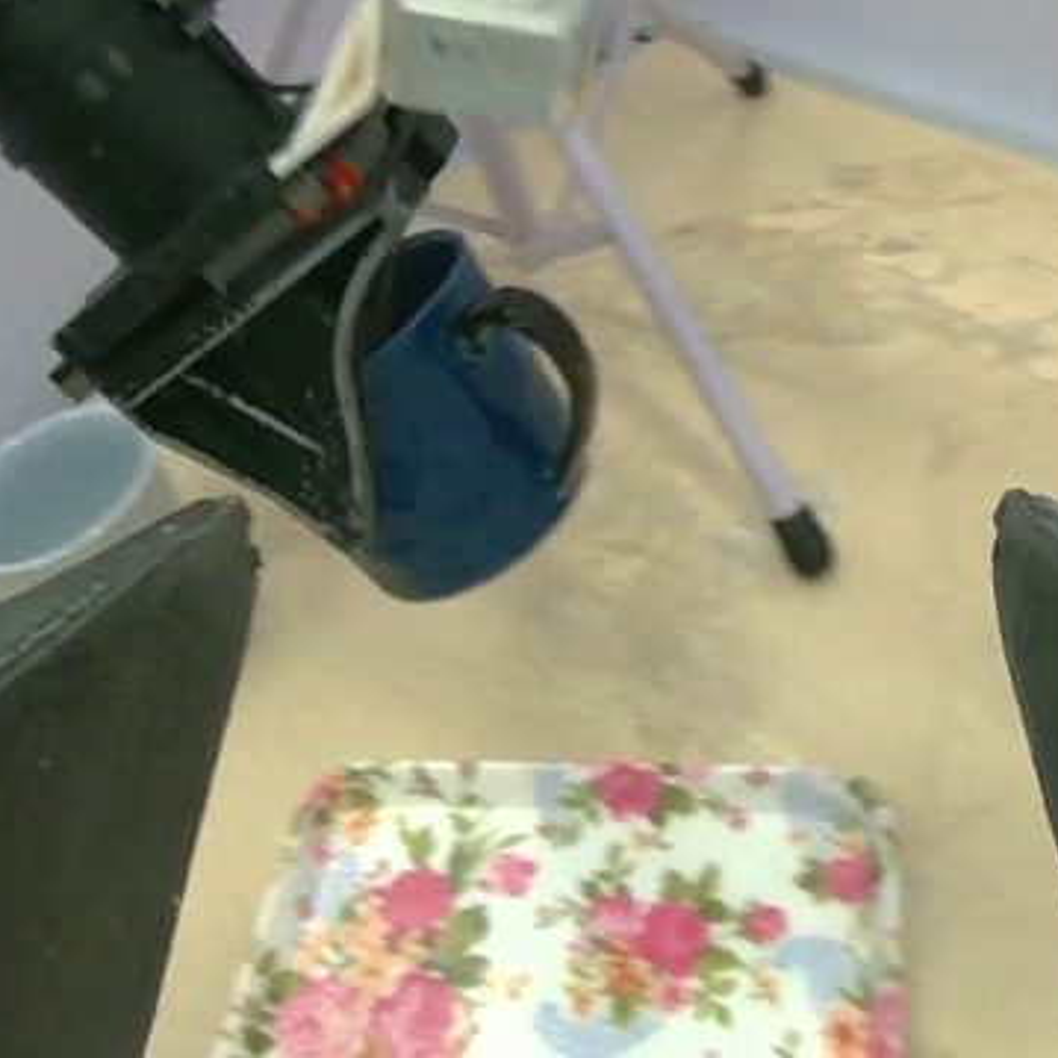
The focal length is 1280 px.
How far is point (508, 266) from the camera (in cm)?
69.8
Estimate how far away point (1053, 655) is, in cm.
12.9
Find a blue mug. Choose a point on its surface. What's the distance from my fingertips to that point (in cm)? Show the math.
Where the fingertips would meet: pixel (611, 595), depth: about 14.8 cm
Blue mug: pixel (478, 431), depth: about 36.0 cm
Forward = object depth - fingertip depth = 36.0 - 14.8 = 21.2 cm
Right of the fingertips: about -4.0 cm
Down from the fingertips: about -0.8 cm
Total distance = sqrt(forward^2 + right^2 + down^2) = sqrt(21.2^2 + (-4.0)^2 + (-0.8)^2) = 21.6 cm
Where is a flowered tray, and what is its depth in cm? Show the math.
Position in the image: (523, 909)
Opposite edges: (263, 910), (897, 910)
Size in pixels = 897 - 263 = 634 px
Actual size: about 21.3 cm
Distance = focal length * actual size / size in pixels = 1280 * 21.3 / 634 = 43.0 cm
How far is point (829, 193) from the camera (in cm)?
68.6
